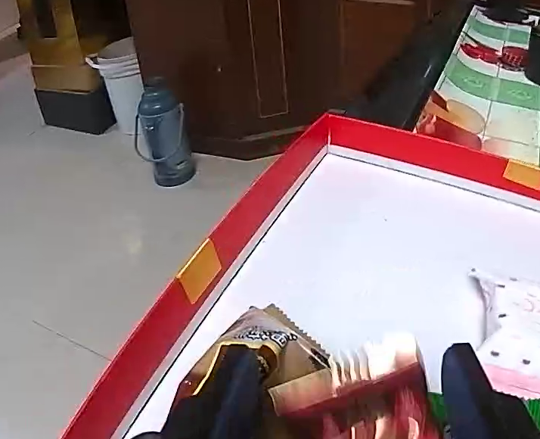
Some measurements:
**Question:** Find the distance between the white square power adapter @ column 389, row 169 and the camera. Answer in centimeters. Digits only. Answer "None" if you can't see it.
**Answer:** None

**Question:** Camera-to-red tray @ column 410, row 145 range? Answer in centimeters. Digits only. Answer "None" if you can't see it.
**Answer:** 26.3

